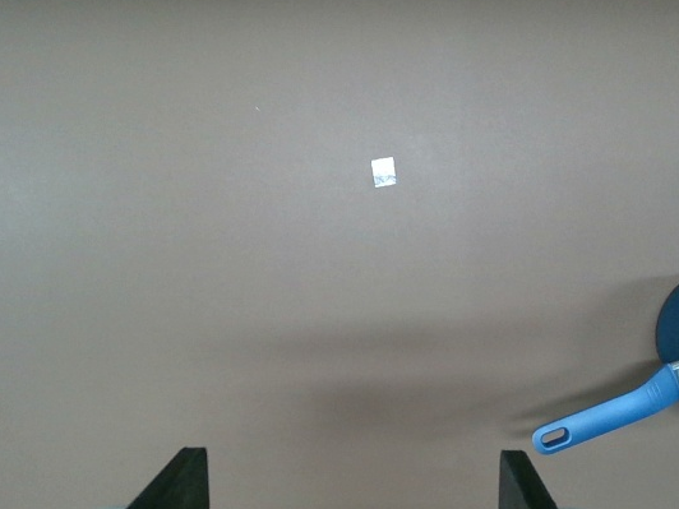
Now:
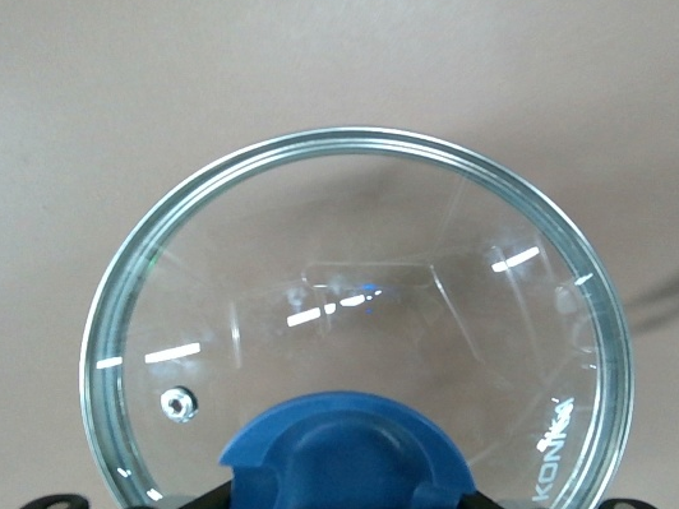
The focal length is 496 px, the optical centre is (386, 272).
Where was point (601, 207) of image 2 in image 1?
[508, 354]
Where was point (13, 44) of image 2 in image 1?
[219, 189]
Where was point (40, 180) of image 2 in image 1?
[198, 259]
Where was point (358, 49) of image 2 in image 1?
[397, 240]
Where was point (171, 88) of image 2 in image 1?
[293, 232]
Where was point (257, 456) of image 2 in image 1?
moved
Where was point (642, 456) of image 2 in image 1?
out of view
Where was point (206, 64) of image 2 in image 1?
[316, 226]
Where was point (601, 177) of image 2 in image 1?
[510, 338]
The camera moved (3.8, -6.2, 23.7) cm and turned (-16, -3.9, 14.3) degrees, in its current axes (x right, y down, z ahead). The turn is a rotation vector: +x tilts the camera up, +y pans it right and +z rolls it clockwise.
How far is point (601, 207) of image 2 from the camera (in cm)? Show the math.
Match in image 1: (508, 354)
Lens distortion: small
With the camera's turn undone = (508, 354) rotated by (16, 3.9, -14.3) degrees = (544, 178)
Shift in x = 544 - 601 = -57 px
Pixels from centre = 544 - 386 = 158 px
Depth = (focal length * move right - pixels from centre * move ahead) / shift = (496 * 3.8 - 158 * 23.7) / (-57) = (1884.8 - 3744.6) / (-57) = -1859.8 / (-57) = 32.6 cm
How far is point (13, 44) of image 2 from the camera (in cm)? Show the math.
Match in image 1: (219, 189)
Lens distortion: small
With the camera's turn undone = (219, 189) rotated by (16, 3.9, -14.3) degrees = (210, 85)
Shift in x = 210 - 13 = 197 px
Pixels from centre = 210 - 386 = -176 px
Depth = (focal length * move right - pixels from centre * move ahead) / shift = (496 * 3.8 - (-176) * 23.7) / 197 = (1884.8 - (-4171.2)) / 197 = 6056 / 197 = 30.7 cm
